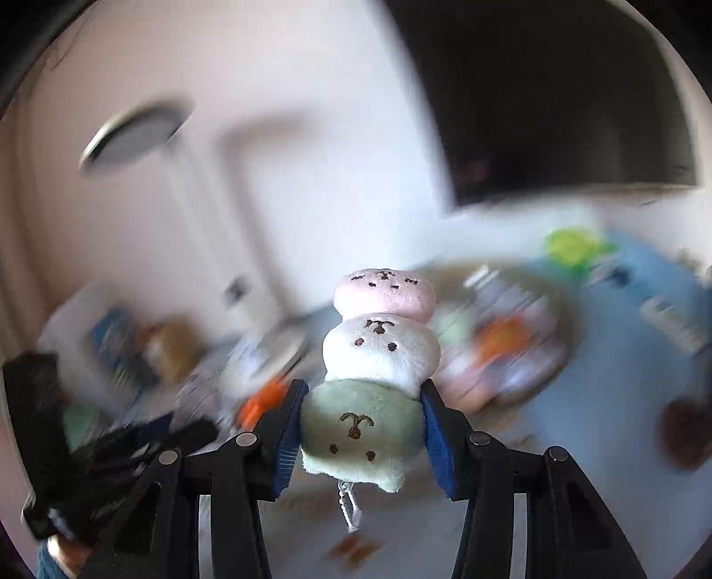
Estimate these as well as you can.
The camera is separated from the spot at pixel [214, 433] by 14.9 cm.
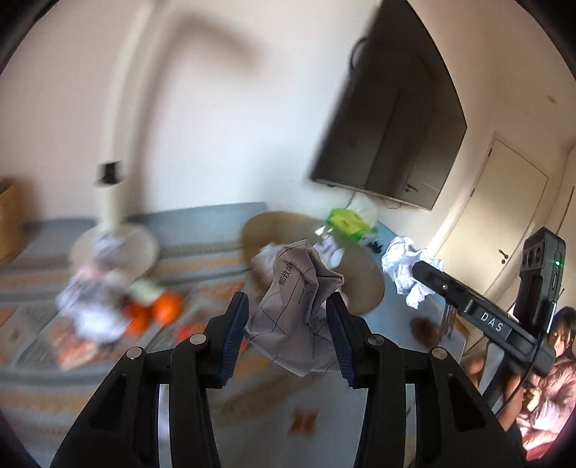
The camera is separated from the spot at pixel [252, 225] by 38.7 cm.
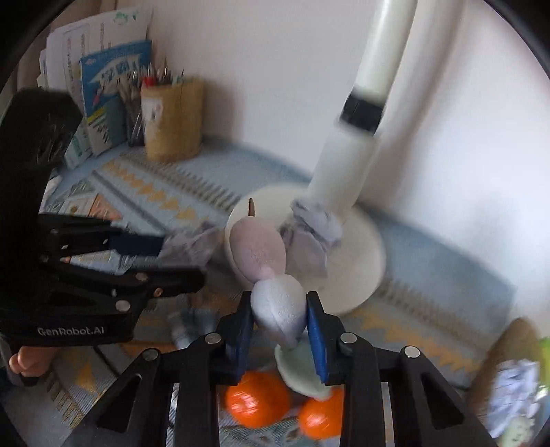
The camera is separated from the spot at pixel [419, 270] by 21.2 cm.
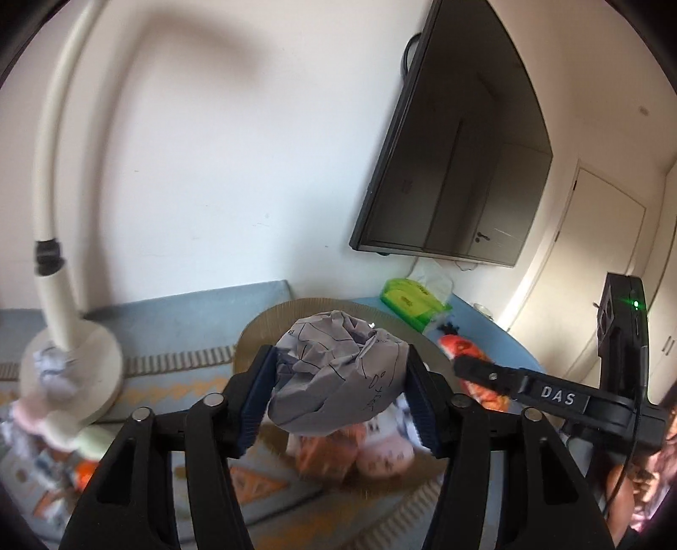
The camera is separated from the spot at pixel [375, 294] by 59.2 cm.
